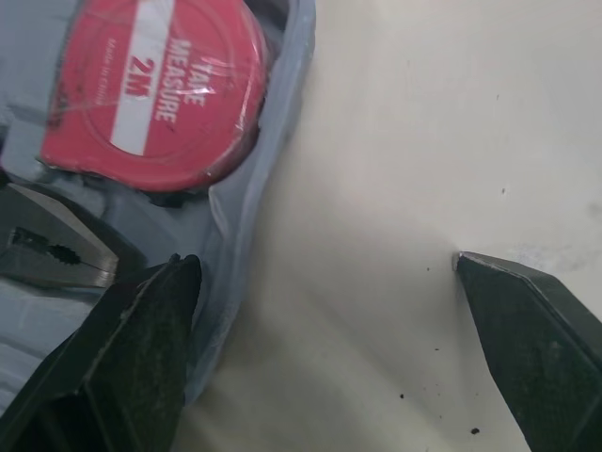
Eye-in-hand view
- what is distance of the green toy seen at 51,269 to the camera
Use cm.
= Not in the image
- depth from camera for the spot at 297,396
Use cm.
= 10.5
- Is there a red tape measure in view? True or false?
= True
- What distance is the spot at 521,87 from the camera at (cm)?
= 10.4
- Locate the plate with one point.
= No plate in view
